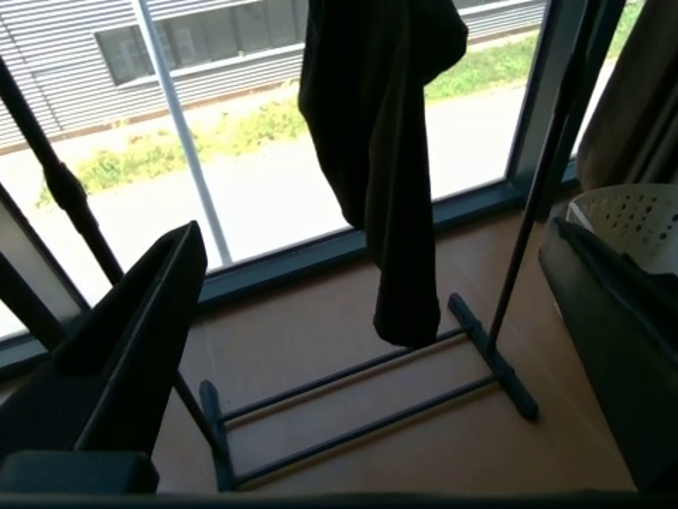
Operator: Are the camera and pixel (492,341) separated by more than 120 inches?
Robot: No
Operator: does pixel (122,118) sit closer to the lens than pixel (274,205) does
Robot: Yes
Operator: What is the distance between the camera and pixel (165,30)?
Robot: 40.9 inches
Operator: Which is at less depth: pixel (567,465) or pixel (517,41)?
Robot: Pixel (567,465)
